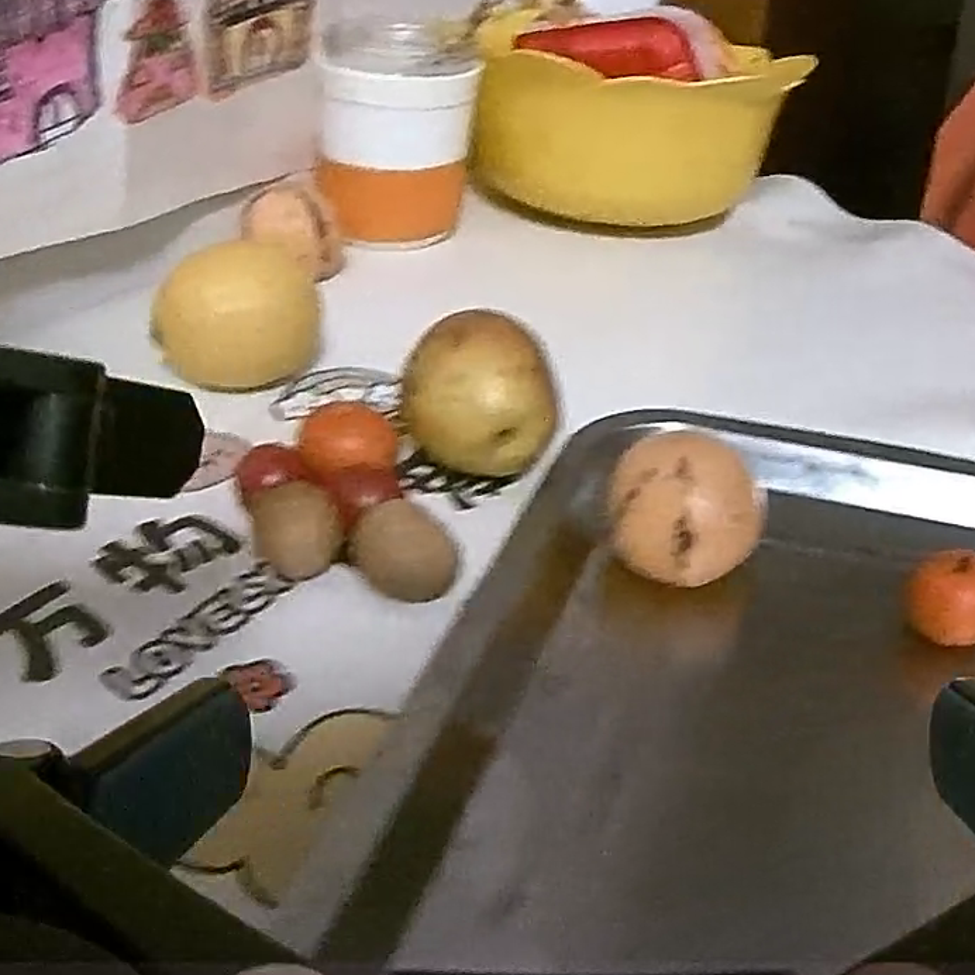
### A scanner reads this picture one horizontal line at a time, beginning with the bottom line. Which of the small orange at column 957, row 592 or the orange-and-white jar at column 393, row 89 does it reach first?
the small orange

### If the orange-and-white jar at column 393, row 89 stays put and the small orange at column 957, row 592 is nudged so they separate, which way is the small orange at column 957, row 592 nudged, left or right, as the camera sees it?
right

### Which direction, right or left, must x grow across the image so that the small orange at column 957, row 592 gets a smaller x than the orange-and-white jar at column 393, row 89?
left

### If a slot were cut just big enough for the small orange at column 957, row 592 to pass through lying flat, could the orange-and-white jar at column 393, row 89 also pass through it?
no

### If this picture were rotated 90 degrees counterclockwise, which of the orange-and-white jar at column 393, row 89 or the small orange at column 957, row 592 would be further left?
the orange-and-white jar

